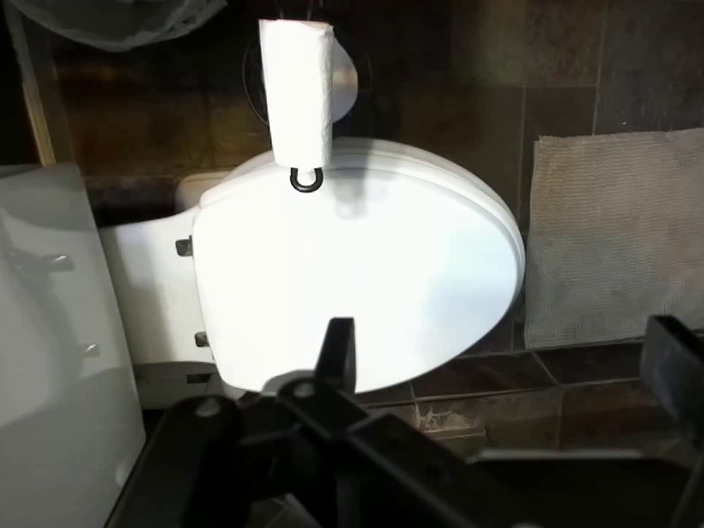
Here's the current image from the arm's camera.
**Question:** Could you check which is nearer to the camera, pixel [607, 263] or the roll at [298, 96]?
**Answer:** The roll at [298, 96]

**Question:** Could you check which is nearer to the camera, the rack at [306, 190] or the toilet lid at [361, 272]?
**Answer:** The rack

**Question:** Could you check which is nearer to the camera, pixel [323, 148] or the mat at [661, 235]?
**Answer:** Pixel [323, 148]

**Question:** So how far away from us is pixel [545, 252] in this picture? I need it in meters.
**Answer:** 1.119 meters

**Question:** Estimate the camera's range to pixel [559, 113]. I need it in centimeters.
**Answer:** 104.1 centimeters

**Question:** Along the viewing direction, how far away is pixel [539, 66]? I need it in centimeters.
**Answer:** 101.5 centimeters

